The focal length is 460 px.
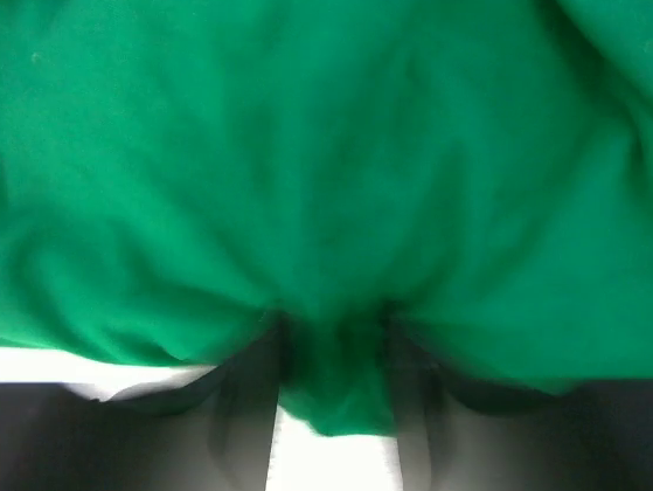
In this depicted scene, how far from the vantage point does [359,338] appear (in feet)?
0.450

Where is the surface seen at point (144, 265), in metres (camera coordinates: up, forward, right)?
(-0.006, 0.143, -0.056)

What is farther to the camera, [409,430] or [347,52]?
[347,52]

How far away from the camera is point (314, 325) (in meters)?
0.135

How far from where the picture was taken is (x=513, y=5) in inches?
4.89

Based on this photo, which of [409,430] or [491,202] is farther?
[491,202]

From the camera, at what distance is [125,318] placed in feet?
0.462

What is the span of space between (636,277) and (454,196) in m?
0.057

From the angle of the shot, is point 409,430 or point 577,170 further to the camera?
point 577,170

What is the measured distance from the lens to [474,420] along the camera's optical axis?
0.047 metres

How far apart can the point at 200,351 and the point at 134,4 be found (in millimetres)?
103

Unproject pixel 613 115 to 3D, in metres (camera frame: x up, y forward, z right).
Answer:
(0.036, 0.124, 0.079)

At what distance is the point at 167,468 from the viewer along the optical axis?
0.179 feet

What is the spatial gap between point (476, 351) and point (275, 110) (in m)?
0.091

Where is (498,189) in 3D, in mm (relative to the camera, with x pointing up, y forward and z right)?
(16, 129, 49)

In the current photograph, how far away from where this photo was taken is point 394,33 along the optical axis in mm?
125

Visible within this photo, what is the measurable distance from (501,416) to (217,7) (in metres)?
0.127

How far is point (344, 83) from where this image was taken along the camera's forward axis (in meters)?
0.127

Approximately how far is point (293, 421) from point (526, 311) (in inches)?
3.34

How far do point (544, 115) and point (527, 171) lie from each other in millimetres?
16

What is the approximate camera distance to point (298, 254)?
0.441 feet
